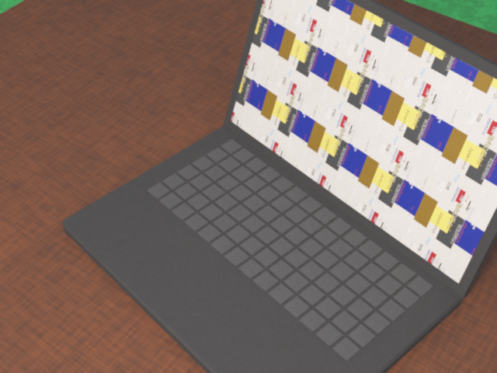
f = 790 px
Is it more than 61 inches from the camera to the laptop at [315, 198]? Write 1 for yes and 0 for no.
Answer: 0
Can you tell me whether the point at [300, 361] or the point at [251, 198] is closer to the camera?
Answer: the point at [300, 361]
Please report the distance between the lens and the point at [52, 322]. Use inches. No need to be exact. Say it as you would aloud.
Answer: twenty-six inches
